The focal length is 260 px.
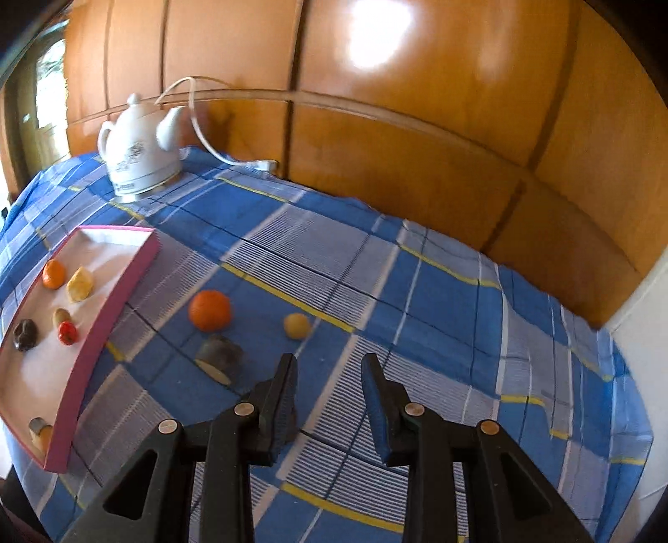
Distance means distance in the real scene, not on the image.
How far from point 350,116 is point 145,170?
0.35 metres

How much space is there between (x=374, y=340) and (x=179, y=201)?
359mm

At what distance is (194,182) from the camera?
0.40 meters

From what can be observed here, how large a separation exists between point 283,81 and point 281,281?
339 mm

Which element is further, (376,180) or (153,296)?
(376,180)

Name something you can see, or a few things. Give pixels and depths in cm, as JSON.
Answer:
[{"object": "small yellow round fruit", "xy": [297, 325], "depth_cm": 22.9}]

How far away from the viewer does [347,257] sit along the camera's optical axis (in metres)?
0.32

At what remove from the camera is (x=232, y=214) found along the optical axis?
0.34 metres

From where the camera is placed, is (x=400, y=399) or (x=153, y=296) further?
(x=153, y=296)

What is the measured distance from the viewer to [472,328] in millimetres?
273

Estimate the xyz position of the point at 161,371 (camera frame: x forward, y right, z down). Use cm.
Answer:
(18.8, -15.1, 7.1)

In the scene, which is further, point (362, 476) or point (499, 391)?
point (499, 391)

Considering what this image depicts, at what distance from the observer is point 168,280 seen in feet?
0.83

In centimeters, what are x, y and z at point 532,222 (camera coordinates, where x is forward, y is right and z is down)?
(30.7, 33.0, -11.3)

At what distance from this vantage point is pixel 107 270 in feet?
0.78

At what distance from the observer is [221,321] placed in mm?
214

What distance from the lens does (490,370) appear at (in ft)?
0.78

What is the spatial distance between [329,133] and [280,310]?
11.82 inches
